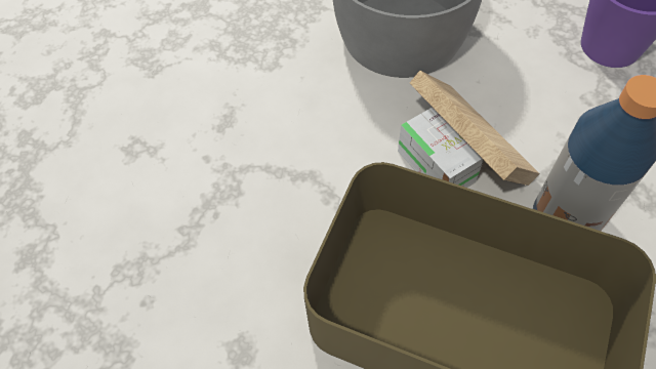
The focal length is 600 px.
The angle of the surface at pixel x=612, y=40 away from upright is 9°.
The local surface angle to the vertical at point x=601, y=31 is 8°.
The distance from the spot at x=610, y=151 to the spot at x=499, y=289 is 0.16 m.
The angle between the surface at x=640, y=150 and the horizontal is 62°.
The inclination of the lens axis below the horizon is 58°.
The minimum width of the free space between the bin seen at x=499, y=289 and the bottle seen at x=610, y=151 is 0.03 m.
